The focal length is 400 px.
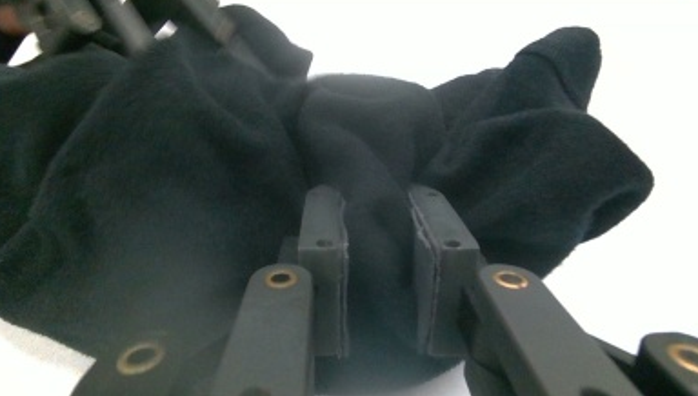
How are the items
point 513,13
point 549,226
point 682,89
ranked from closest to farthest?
point 549,226 → point 682,89 → point 513,13

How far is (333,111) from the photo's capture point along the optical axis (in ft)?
0.42

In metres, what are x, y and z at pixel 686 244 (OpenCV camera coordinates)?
(0.142, 0.020, 0.171)

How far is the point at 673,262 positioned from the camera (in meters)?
0.17

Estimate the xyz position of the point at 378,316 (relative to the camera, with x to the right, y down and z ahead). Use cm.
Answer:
(0.7, 2.9, 9.5)

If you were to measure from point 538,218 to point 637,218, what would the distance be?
0.12m

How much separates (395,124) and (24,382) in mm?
156

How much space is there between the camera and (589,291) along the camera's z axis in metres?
0.16

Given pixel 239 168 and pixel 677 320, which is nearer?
pixel 239 168

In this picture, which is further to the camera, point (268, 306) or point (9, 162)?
point (9, 162)

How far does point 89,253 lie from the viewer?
0.344ft

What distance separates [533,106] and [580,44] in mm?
28

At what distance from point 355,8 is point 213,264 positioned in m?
0.28

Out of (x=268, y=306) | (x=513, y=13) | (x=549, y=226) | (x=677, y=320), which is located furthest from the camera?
(x=513, y=13)

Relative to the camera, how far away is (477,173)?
110 mm

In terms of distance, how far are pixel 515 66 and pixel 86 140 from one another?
122mm

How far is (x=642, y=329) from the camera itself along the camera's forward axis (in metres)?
0.15

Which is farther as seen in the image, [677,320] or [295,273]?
[677,320]

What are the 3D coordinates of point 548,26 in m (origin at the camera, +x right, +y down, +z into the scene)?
(0.148, -0.128, 0.295)

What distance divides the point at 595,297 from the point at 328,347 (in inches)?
4.92

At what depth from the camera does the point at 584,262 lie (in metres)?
0.17

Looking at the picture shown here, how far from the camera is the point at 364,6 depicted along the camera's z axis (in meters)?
0.32

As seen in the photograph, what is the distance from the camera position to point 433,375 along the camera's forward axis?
10.9 centimetres
